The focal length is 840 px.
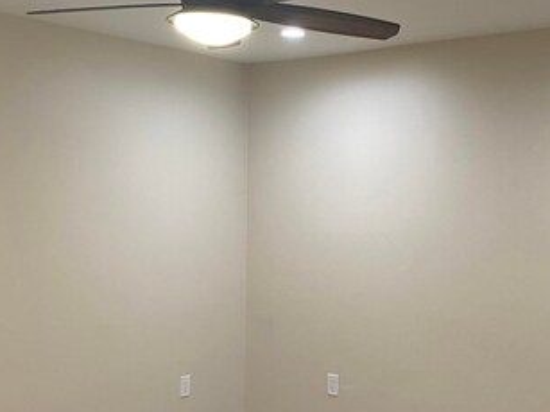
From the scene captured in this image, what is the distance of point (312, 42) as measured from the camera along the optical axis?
15.8 feet

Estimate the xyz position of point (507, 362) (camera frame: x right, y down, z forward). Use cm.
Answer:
(128, 86, 459)

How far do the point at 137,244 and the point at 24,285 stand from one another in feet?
2.58

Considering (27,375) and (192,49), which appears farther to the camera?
(192,49)

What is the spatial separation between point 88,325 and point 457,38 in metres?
2.63

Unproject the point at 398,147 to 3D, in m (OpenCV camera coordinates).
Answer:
(0.74, -0.35, 5.03)

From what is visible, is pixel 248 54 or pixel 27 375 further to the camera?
pixel 248 54

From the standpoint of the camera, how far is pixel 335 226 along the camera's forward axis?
17.4ft

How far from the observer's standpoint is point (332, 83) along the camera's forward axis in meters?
5.31

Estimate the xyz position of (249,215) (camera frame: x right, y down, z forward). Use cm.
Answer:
(-17, 7, 575)

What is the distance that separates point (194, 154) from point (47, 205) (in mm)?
1141

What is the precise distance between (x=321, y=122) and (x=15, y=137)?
1916 millimetres

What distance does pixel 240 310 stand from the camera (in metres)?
5.73

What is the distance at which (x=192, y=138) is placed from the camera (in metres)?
5.36

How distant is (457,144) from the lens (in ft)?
15.7

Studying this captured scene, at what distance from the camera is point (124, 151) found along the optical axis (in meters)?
4.93

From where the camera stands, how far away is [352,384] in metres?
5.24

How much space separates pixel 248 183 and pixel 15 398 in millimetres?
2125

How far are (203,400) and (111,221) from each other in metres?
1.39

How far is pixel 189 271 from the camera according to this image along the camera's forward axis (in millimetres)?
5351
